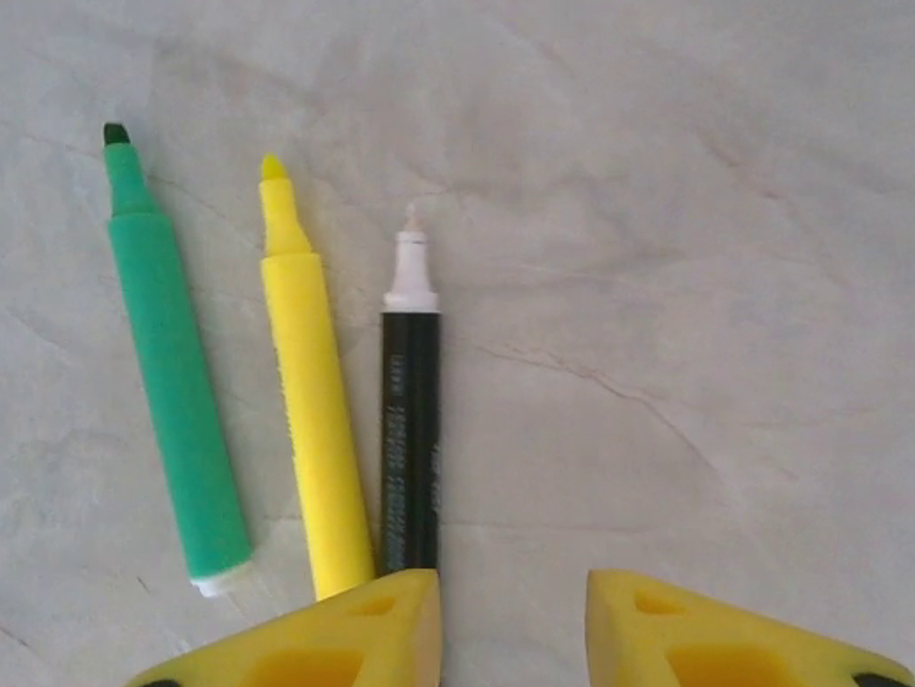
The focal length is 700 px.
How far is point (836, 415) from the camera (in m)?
0.166
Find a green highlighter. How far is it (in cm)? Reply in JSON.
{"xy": [175, 396], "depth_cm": 17.2}
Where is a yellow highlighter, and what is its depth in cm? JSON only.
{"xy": [315, 405], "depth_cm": 16.7}
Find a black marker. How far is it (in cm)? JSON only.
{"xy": [410, 451], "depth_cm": 16.5}
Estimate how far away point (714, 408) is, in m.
0.170
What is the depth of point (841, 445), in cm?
16.6
